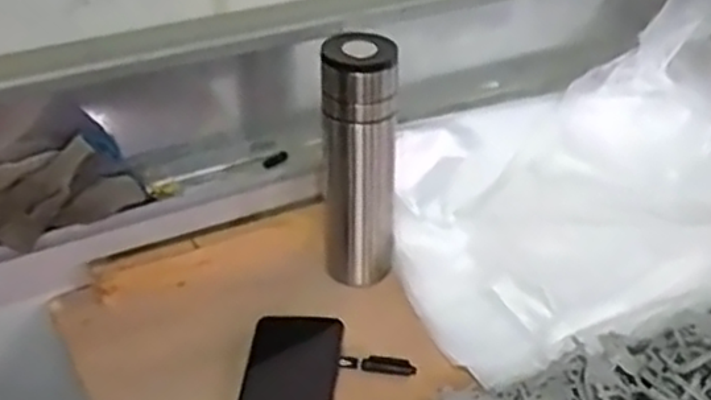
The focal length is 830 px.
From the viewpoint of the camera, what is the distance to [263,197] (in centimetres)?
82.9

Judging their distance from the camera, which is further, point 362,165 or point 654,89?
point 654,89

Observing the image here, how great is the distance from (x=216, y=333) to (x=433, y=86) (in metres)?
0.357

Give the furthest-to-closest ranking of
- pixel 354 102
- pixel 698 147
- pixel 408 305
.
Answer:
pixel 698 147, pixel 408 305, pixel 354 102

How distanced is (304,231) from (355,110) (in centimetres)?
17.5

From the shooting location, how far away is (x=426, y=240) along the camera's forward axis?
2.583 feet

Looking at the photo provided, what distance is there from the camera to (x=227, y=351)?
28.85 inches

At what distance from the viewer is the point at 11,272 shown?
757mm

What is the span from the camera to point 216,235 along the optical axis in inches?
32.72

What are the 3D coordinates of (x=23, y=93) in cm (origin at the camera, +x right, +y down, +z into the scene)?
(-24.7, -8.0, 65.0)

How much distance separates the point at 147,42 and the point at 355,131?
0.597 feet

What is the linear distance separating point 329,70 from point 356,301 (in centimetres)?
22.1

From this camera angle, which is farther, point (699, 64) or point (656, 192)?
point (699, 64)

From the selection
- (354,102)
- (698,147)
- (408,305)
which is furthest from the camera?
(698,147)

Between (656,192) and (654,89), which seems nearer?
(656,192)

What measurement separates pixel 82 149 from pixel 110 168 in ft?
0.144

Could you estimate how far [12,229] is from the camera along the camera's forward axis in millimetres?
697

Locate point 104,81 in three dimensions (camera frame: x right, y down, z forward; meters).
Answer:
(-0.195, -0.093, 0.677)

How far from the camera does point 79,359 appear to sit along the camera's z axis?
73.2cm

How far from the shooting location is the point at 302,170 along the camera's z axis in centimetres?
83.3

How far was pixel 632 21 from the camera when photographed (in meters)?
1.006

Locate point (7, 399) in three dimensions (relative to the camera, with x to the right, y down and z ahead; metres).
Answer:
(-0.333, 0.192, 0.831)

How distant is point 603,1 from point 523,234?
1.378 feet
